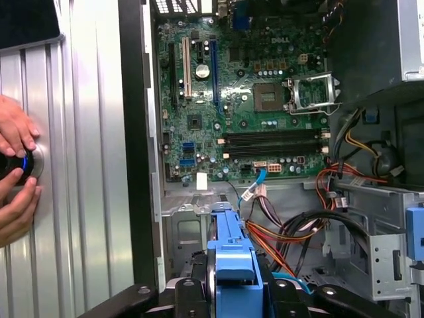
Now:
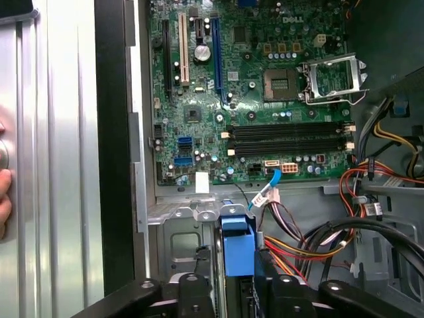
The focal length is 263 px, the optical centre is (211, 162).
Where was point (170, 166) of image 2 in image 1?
[176, 166]
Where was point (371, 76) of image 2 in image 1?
[343, 92]
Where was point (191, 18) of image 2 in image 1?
[193, 41]
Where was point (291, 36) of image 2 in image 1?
[279, 54]
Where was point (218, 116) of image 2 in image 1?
[216, 125]
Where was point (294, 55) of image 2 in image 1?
[280, 72]
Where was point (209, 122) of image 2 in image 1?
[208, 130]
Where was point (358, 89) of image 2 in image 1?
[332, 103]
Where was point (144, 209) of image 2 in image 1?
[159, 205]
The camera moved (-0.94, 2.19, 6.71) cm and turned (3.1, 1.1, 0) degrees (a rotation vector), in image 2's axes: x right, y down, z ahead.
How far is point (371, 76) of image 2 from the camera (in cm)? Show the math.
Match in image 1: (343, 92)
Lens distortion: small
Corrected for the turn = (343, 92) rotated by (-3.1, -1.1, 0) degrees = (335, 108)
Disparity in x = 335 − 371 = -36 px
Pixels from centre = 335 − 211 = 124 px
Depth = (focal length × move right − pixels from centre × move ahead) ÷ disparity = (263 × (-0.94) − 124 × 6.71) ÷ (-36) = (-247.22 − 832.04) ÷ (-36) = -1079.26 ÷ (-36) = 30.0 cm
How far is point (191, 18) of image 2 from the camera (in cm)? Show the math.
Match in image 1: (193, 41)
Lens distortion: small
Corrected for the turn = (193, 41) rotated by (-3.1, -1.1, 0) degrees = (188, 58)
Disparity in y = 58 − 18 = 40 px
Pixels from centre = 58 − 162 = -104 px
Depth = (focal length × move down − pixels from centre × move ahead) ÷ disparity = (263 × 2.19 − (-104) × 6.71) ÷ 40 = (575.97 − (-697.84)) ÷ 40 = 1273.81 ÷ 40 = 31.8 cm
